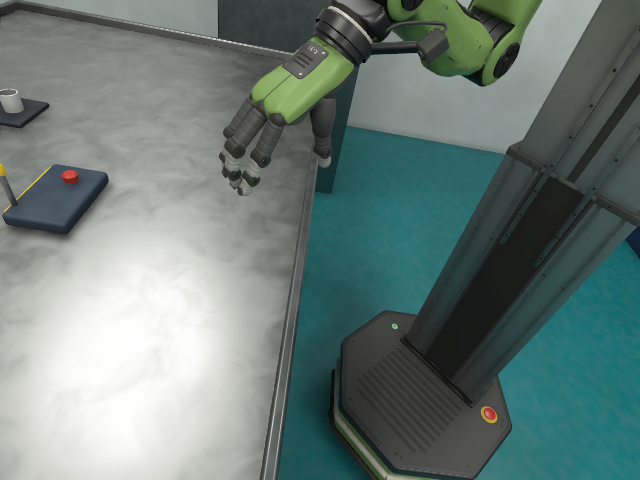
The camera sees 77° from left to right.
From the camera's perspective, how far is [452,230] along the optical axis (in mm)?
2161

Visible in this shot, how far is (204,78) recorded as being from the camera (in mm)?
1044

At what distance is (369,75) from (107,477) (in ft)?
8.632

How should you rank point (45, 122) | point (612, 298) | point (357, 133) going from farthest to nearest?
point (357, 133)
point (612, 298)
point (45, 122)

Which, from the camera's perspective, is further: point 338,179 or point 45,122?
point 338,179

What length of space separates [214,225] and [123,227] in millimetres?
136

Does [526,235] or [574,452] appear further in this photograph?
[574,452]

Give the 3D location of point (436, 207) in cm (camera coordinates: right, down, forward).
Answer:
(66.9, -18.7, 229.3)

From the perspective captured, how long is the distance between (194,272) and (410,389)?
0.837 m

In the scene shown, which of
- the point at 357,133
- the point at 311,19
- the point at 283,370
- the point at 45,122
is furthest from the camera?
the point at 357,133

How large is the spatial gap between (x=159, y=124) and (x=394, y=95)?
2148 millimetres

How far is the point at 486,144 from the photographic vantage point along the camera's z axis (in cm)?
288.3

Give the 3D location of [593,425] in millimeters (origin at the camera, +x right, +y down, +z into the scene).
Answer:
(996, 676, 1454)

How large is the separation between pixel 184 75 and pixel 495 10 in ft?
2.531

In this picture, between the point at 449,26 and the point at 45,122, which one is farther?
the point at 45,122

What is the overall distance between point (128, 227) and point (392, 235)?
5.184 feet

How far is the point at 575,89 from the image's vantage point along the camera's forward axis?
2.263 feet

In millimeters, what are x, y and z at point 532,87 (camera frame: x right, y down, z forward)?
(1379, -990, 2590)

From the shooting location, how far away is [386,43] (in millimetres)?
395

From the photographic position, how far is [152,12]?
2.435 meters

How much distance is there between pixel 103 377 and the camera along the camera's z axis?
1.465ft

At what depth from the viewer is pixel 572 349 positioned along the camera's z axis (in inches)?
66.75

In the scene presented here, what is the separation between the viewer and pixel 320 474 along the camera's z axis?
1.193 meters
